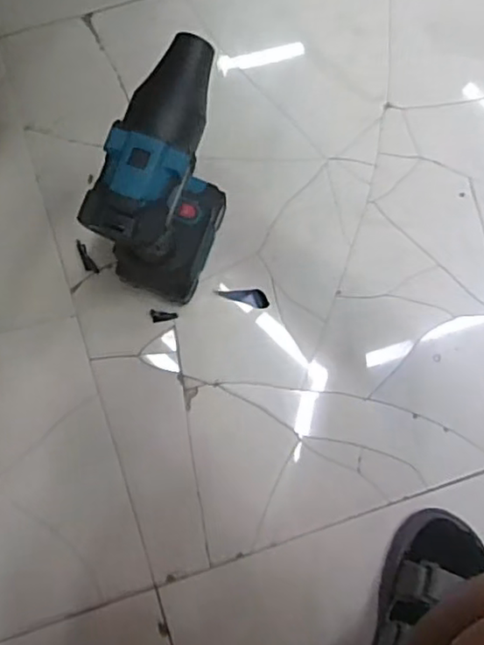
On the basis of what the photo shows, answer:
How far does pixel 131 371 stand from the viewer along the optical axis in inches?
25.09

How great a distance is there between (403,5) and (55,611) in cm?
74.1

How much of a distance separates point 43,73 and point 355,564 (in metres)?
0.606

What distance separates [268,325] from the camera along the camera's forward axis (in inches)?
25.20

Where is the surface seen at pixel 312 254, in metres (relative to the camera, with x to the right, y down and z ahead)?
(0.074, -0.072, 0.655)

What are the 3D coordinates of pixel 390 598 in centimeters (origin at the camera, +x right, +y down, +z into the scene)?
(14.0, 25.9, 59.6)

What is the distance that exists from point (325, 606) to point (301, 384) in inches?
8.29

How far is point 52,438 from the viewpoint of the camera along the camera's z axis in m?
0.629

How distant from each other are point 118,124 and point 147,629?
46.7cm

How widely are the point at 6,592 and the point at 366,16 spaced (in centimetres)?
71.4

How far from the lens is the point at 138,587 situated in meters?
0.612

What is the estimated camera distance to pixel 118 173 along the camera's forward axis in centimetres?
40.2

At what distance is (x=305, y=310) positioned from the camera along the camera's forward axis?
0.647m

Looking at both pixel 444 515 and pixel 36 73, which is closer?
pixel 444 515

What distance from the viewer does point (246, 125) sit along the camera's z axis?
66.5 centimetres

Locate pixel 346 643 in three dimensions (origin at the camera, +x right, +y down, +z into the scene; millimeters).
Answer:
(98, 302, 598)

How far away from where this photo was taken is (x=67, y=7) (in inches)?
26.76

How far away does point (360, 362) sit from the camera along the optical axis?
2.101 feet

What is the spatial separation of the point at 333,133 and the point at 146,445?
38.5cm

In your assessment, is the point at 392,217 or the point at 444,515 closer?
the point at 444,515
